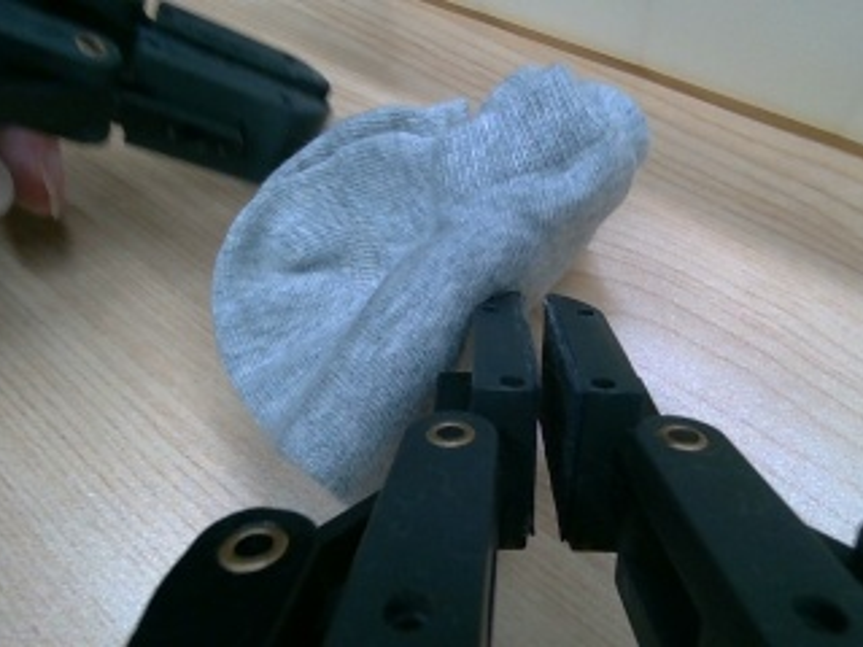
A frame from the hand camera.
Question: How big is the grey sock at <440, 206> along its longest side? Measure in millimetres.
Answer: About 72 mm.

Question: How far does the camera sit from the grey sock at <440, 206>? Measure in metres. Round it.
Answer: 0.10 m.

